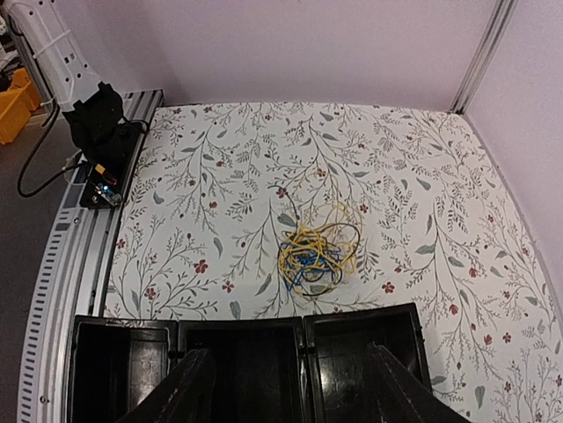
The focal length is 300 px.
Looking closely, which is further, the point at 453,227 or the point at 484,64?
the point at 484,64

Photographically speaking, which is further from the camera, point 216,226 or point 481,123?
point 481,123

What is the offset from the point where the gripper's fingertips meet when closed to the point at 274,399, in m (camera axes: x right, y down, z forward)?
(-0.011, 0.158, 0.194)

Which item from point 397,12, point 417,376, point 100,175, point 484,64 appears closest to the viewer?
point 417,376

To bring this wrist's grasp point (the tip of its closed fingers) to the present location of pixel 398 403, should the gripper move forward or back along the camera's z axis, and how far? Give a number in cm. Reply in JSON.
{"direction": "back", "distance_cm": 2.9}

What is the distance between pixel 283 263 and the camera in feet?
1.271

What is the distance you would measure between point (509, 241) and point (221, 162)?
1.711 ft

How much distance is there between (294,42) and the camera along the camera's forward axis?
53.9 cm

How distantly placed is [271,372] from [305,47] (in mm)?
569

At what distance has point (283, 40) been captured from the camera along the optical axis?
1.747 feet

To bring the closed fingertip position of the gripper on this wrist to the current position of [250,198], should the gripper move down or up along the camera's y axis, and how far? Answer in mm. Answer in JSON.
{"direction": "up", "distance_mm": 68}

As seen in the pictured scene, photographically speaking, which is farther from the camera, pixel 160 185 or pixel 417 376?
pixel 160 185

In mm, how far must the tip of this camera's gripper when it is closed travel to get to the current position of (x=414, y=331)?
228

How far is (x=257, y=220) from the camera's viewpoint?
42.4cm

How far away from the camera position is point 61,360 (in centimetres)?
28.2

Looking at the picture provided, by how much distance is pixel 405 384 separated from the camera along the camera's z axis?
2.60 inches

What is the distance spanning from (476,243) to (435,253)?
0.089 meters

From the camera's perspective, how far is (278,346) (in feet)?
1.057

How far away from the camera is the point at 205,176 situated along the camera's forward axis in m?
0.464

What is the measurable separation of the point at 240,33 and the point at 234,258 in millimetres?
429

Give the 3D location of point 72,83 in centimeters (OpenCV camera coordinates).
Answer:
(-28.1, -16.8, 30.7)

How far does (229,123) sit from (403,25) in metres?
0.410

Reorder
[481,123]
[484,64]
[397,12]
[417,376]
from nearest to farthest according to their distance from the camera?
[417,376], [397,12], [484,64], [481,123]

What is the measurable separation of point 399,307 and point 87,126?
1.494ft

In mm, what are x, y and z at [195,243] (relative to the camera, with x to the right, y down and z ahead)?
(-119, 47, 397)

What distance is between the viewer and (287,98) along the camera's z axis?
25.59 inches

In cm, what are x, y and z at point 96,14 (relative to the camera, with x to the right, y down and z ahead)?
(-37.2, -38.8, 42.9)
